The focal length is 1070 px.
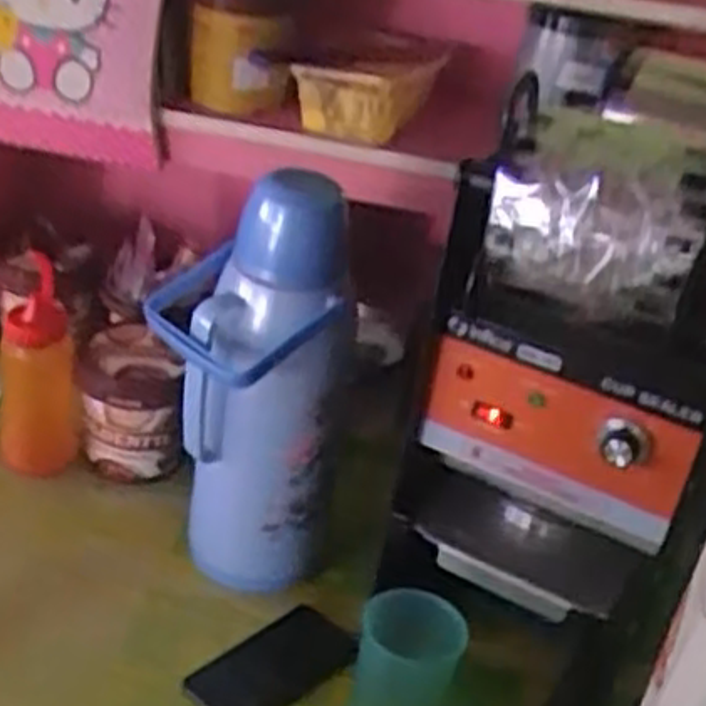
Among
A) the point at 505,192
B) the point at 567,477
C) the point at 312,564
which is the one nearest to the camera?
the point at 505,192

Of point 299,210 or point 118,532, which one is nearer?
point 299,210

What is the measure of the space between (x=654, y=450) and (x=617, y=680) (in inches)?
9.81

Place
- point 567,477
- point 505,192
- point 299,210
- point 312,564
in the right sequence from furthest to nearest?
point 312,564, point 299,210, point 567,477, point 505,192

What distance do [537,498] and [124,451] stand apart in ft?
1.517

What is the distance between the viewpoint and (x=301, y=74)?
3.564ft

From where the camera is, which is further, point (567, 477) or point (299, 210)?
point (299, 210)

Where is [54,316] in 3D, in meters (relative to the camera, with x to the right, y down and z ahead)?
(-0.318, -0.040, 1.126)

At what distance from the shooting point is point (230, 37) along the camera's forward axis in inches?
42.09

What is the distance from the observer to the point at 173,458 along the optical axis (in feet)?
3.630

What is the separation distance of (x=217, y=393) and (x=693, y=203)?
432 mm

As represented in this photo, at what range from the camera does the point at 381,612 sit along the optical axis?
773 mm

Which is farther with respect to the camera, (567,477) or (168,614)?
(168,614)

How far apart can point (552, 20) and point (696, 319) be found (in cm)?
45.8

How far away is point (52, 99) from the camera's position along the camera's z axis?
3.601ft

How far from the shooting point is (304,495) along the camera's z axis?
0.969 meters

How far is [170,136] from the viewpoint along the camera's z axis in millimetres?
1123

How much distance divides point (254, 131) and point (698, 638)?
775 mm

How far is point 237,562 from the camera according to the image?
1.014 m

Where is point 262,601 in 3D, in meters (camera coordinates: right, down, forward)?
(-0.087, 0.237, 1.012)

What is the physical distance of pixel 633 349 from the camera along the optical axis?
846mm

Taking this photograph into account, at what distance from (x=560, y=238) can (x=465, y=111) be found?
1.923 ft

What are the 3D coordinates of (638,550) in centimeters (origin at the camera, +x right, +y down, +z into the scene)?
(22.8, 15.9, 86.7)
